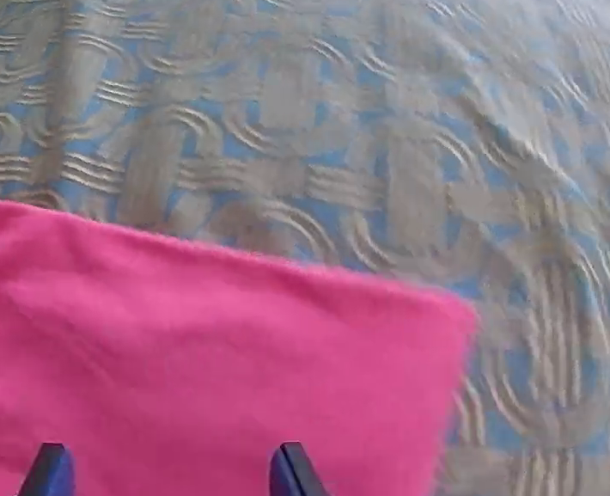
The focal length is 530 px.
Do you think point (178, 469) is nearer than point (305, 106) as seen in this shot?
Yes

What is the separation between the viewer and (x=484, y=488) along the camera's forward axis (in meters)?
0.185

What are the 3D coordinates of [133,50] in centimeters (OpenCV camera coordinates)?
(-9.6, -12.1, 28.9)

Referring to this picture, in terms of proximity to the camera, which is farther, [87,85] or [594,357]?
[87,85]

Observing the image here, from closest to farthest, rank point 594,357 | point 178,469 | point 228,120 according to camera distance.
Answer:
1. point 178,469
2. point 594,357
3. point 228,120

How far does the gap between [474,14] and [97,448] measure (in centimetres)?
31.6

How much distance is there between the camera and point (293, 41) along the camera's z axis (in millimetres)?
285

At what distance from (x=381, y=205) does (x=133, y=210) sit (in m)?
0.114

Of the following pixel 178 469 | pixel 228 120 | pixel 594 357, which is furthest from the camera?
pixel 228 120

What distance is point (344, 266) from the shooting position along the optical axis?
222mm

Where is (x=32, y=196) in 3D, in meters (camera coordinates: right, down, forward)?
(-0.136, -0.029, 0.241)

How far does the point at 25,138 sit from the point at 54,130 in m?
0.019

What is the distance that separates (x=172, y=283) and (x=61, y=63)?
18.8 cm

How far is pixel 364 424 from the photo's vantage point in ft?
0.585

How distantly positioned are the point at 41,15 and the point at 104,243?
0.231 meters

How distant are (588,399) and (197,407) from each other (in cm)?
16.9

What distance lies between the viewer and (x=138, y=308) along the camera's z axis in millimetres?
189

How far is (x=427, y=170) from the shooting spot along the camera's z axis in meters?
0.252

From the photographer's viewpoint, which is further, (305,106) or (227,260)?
(305,106)

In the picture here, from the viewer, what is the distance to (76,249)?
0.200 metres

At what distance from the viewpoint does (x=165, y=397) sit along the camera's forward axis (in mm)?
177

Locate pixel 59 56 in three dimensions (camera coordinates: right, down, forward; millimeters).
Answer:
(-148, -127, 294)

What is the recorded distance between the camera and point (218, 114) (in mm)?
260
